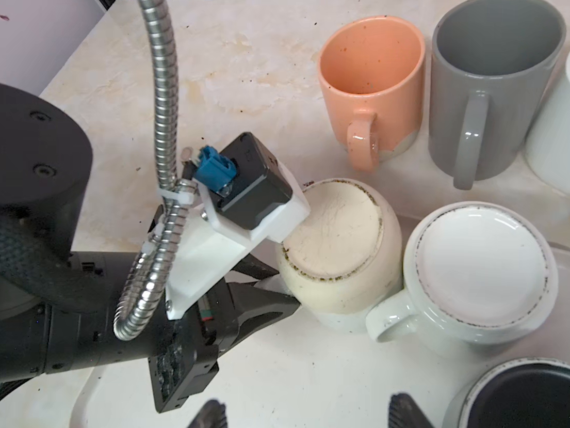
Input: Would sliding the orange speckled mug @ (373,57) leftward in the image start closing the horizontal gap to the grey mug @ (500,35)?
Output: no
Input: Someone behind the camera has a finger on the orange speckled mug @ (373,57). Should I tell them to slide it right or left to reach the grey mug @ (500,35)?
Output: right
